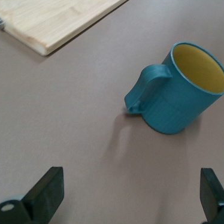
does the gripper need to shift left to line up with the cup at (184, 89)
Nope

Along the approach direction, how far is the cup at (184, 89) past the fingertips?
About 3.3 inches

